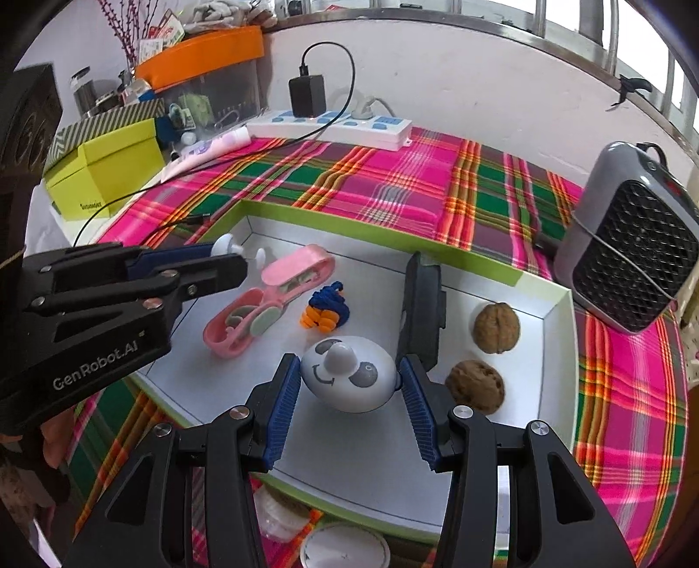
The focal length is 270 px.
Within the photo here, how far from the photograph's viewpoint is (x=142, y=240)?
0.737 ft

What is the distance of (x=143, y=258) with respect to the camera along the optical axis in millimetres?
108

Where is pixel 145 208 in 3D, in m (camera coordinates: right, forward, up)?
(-0.264, 0.265, 0.111)

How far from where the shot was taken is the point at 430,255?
0.156 m

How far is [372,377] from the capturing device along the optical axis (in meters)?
0.105

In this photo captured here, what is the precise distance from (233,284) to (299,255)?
0.047m

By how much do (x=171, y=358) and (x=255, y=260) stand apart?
94 millimetres

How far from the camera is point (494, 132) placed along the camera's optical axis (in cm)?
34.9

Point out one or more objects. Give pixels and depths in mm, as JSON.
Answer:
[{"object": "pink case", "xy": [266, 301], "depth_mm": 154}, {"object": "knotted toy", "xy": [326, 309], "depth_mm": 149}, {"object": "tray", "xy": [554, 344], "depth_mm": 127}, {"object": "panda toy", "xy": [349, 379], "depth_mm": 104}]

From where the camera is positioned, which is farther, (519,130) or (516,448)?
(519,130)

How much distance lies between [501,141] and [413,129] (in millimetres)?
163

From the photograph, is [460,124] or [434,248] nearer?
[434,248]

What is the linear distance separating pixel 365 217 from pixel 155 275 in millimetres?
166

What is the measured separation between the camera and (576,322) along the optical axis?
148 mm

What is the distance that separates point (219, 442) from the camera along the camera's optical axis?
6.1 centimetres

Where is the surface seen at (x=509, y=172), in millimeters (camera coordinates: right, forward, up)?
(214, 283, 159)

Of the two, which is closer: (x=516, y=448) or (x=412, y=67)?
(x=516, y=448)

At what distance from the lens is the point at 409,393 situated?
0.101 m
